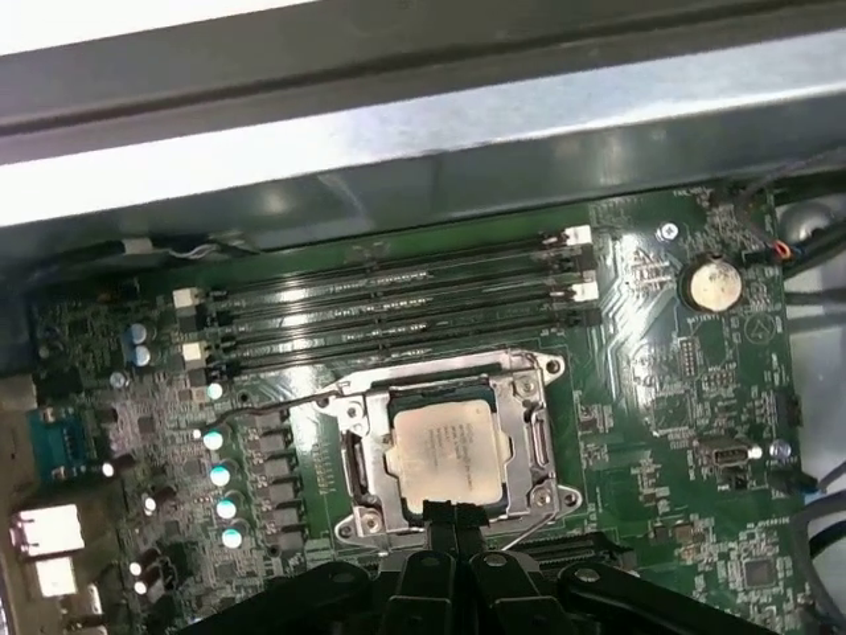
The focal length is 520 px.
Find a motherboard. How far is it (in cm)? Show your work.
Position in the image: (569, 369)
Edges: (31, 431), (796, 407)
Size in the image = sqrt((796 - 31)^2 + (431 - 407)^2) = 765 px
True size ≈ 31.0 cm
Depth = focal length * true size / size in the image = 520 * 31.0 / 765 = 21.1 cm
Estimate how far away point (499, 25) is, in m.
0.058
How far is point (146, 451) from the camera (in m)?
0.221
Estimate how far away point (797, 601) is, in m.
0.221
